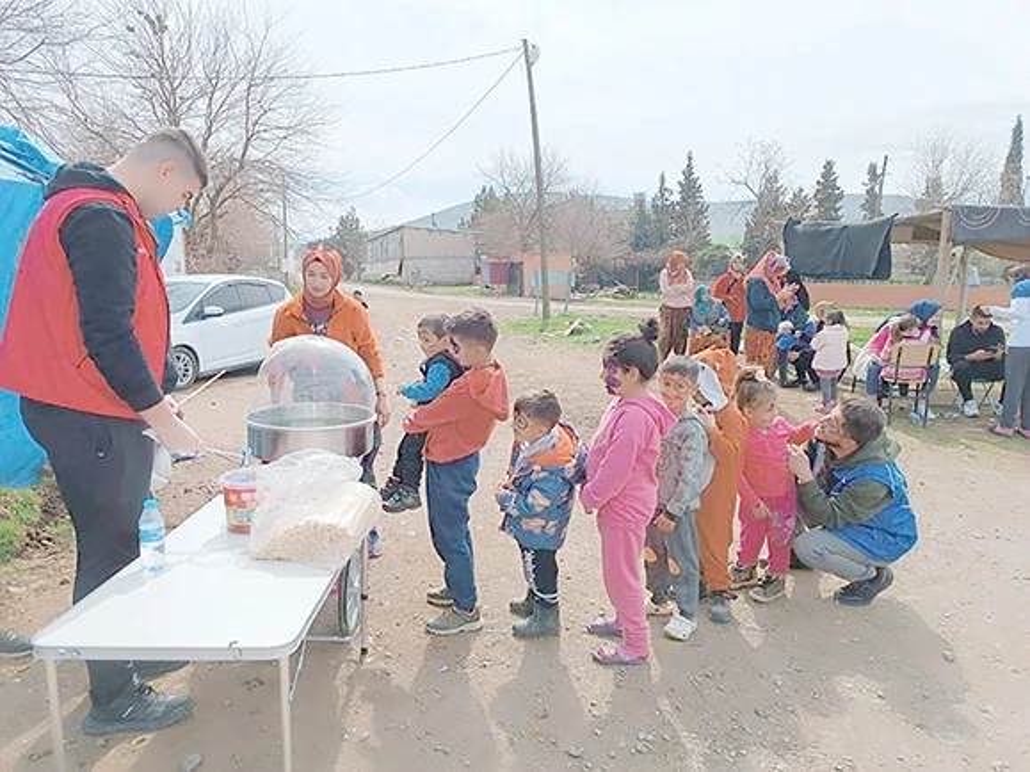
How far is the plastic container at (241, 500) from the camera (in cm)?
259.7
